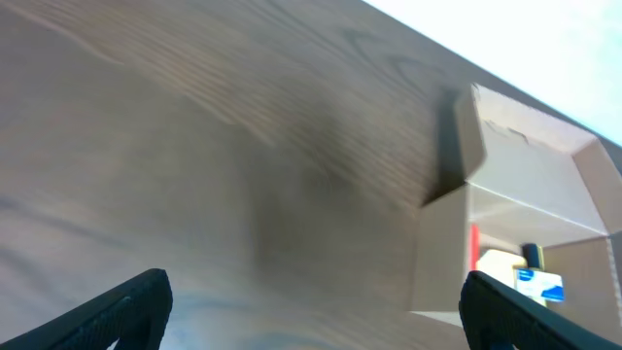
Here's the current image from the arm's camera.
**Relative to the gripper, how far over to the left or right is the box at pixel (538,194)?
[1] 26.3 cm left [2] 26.3 cm right**
2

**how far forward must the claw go to be level with the box
[1] 68.9 cm [2] 41.4 cm [3] 24.8 cm**
3

